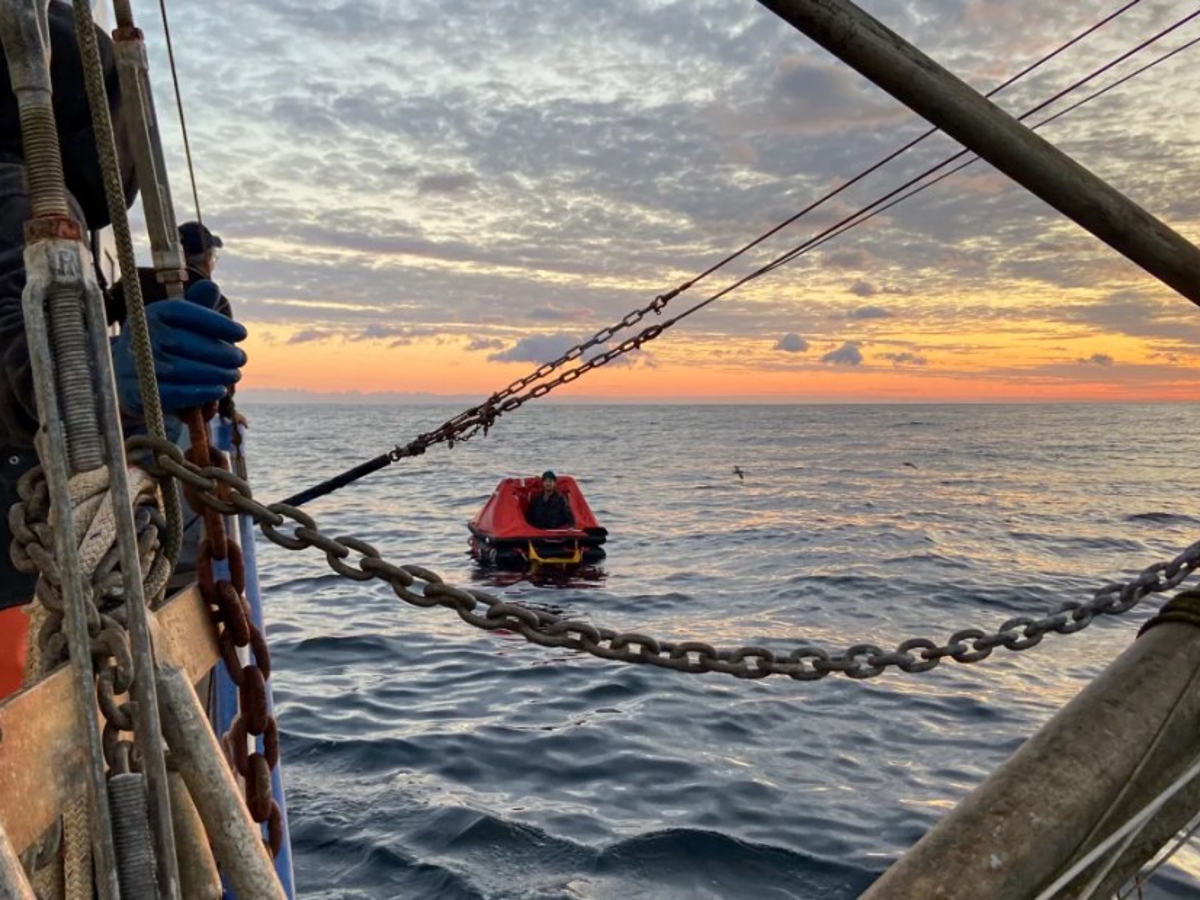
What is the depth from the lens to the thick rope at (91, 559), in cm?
166.5
